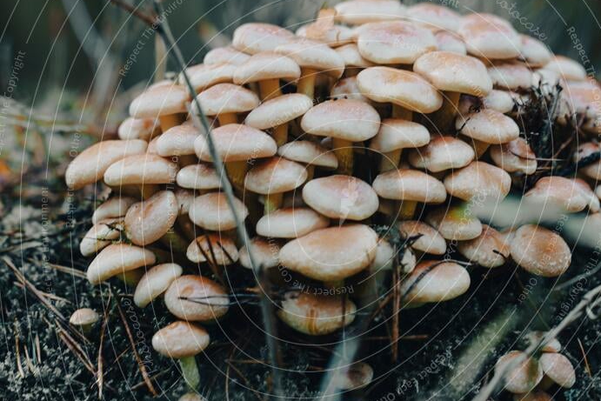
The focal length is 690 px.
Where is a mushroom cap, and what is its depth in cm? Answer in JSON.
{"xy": [331, 252], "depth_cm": 27.7}
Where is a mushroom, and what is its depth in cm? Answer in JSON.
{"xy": [183, 347], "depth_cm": 28.9}
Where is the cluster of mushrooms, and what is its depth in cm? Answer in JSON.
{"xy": [343, 170], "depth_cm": 31.1}
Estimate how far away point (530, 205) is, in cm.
32.3
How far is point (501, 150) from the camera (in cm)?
32.2
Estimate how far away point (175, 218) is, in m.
0.305
